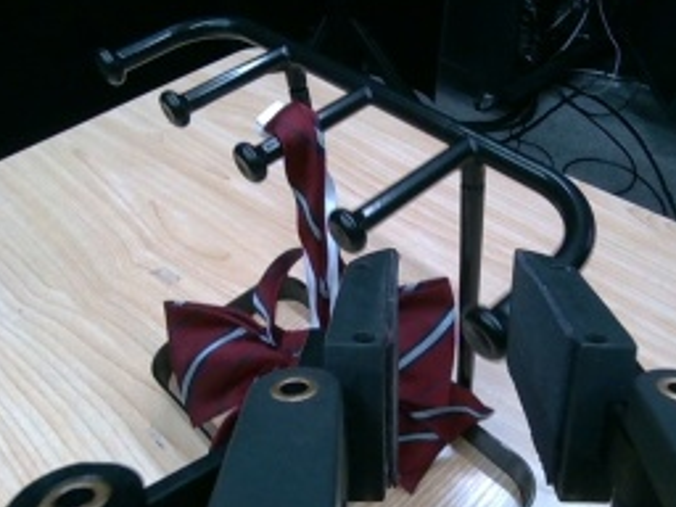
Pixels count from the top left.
(1) From this vantage point, how far off is pixel column 114, row 238?
Solution: 44.7 centimetres.
(2) Can you measure pixel column 207, row 384 to pixel column 275, row 194?
Solution: 23.5 centimetres.
(3) Check whether the distance from the camera to pixel column 629, row 59 is below 76 centimetres.
Solution: No.
(4) Does the camera see pixel column 397, row 223 at a greater distance than pixel column 207, row 384?
Solution: Yes.
(5) Distance of pixel column 397, row 223 relative to pixel column 114, row 238?
Solution: 20.9 centimetres.
(6) Pixel column 629, row 59 and pixel column 175, row 460: distance?
Solution: 182.3 centimetres.
(7) In this picture, how far from the camera is pixel column 275, row 194?
Solution: 46.8 centimetres.
(8) How far is pixel column 415, row 328 from me, looking through this camera?
Solution: 23.5 centimetres.
